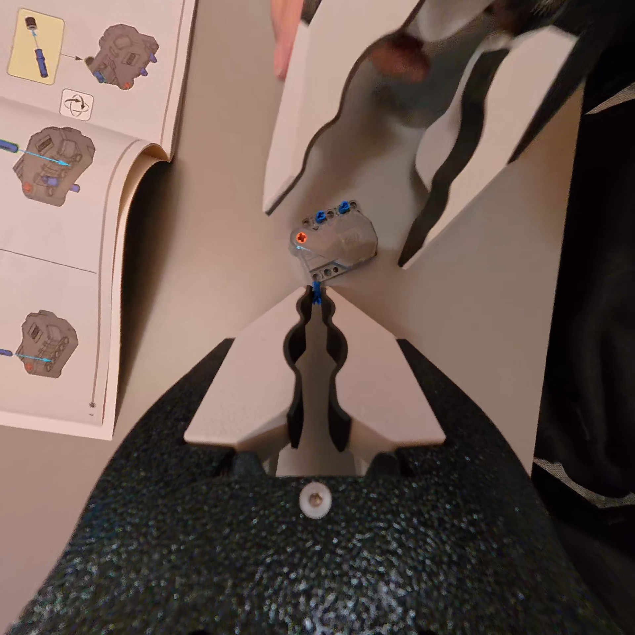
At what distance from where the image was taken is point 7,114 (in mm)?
124

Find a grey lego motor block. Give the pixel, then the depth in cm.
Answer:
[331, 242], 15.9 cm

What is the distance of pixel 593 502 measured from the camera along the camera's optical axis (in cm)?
25.6

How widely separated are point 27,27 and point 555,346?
407mm

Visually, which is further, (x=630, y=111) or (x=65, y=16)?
(x=630, y=111)

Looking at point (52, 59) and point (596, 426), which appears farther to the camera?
point (596, 426)

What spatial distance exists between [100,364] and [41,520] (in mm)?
106

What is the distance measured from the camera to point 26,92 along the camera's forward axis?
15.0cm

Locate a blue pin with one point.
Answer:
[316, 292]

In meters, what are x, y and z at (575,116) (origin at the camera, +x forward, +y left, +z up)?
(0.205, -0.198, 0.154)

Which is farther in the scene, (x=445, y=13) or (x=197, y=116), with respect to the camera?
(x=197, y=116)

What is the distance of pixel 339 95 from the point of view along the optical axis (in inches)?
3.81

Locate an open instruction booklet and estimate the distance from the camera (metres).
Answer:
[62, 206], 0.126 metres

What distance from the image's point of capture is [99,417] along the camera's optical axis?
0.533 ft

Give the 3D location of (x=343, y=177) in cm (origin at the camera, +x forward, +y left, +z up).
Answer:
(18.2, -1.8, 9.6)

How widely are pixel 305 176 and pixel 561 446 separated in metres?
0.305

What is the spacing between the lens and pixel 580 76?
0.103m

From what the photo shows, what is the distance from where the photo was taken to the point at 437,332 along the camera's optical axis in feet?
0.644

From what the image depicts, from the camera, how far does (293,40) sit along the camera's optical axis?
117mm

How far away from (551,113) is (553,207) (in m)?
0.128
